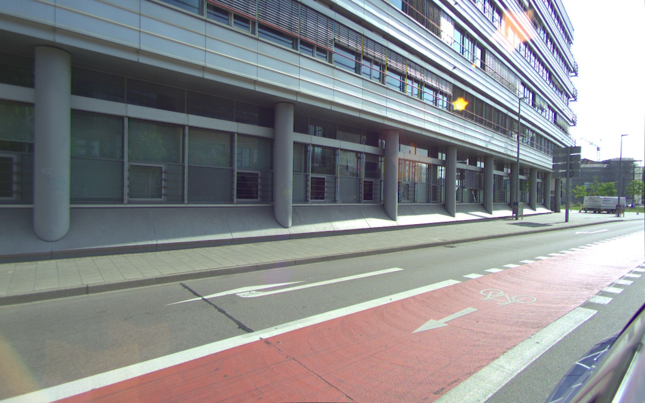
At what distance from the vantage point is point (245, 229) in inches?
390

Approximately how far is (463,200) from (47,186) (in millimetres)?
21089

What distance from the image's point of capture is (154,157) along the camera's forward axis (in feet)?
30.3

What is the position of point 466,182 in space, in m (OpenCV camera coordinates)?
(9.54, -0.92, 21.48)

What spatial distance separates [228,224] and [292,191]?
239 centimetres

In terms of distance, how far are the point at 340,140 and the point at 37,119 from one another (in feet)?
30.4

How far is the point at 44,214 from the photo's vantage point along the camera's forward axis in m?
6.95

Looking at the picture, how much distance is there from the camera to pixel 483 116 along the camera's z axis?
65.9ft

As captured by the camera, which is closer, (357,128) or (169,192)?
(169,192)

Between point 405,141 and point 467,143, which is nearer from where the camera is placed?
point 405,141

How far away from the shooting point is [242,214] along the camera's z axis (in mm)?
10241

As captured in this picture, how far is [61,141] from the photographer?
281 inches

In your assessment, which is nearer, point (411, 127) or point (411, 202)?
point (411, 127)

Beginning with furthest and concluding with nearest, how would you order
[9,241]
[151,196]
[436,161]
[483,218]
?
1. [483,218]
2. [436,161]
3. [151,196]
4. [9,241]

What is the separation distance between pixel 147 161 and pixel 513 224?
61.9ft

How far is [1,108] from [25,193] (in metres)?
1.84

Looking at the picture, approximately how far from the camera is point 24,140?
7555 millimetres

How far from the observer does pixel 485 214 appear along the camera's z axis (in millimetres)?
22021

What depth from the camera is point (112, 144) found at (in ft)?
28.1

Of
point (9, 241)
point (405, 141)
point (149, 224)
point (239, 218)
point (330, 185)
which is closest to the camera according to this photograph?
point (9, 241)

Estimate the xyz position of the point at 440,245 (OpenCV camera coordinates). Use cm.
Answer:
(419, 158, 1143)

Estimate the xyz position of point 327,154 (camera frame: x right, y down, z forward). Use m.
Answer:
(0.45, -1.96, 15.80)

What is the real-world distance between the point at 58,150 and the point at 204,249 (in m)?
3.71
